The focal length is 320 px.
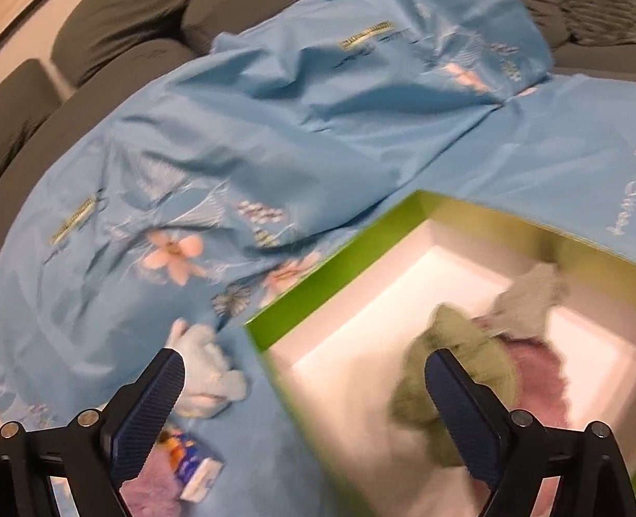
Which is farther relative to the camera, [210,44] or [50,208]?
[210,44]

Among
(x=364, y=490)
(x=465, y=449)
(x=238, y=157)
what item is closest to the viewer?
(x=465, y=449)

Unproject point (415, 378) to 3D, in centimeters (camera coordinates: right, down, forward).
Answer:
(5.7, 6.9, 17.0)

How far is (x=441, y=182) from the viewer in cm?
40.5

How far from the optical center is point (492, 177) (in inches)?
13.85

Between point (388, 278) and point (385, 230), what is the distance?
5.1cm

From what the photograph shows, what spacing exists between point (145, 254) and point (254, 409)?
0.830 feet

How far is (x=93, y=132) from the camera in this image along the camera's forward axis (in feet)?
1.311

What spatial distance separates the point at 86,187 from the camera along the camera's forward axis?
38.2 centimetres

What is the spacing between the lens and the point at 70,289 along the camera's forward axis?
1.241ft

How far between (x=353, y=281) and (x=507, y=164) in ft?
0.870

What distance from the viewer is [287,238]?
425 millimetres

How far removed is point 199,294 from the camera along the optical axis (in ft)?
1.355

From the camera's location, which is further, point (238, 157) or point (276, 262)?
point (276, 262)

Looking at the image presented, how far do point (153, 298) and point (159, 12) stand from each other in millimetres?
615

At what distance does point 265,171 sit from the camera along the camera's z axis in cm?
39.3

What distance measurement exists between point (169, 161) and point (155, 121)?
2.50 inches

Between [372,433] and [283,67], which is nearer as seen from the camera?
[372,433]

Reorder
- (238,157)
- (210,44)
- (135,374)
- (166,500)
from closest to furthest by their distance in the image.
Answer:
1. (166,500)
2. (238,157)
3. (135,374)
4. (210,44)

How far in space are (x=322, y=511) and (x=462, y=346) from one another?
155mm

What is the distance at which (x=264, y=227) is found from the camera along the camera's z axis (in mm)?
415

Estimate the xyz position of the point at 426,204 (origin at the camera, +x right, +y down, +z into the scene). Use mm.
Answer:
(105, -52, 294)

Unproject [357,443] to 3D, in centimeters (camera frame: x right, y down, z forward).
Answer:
(3.1, 13.8, 20.9)
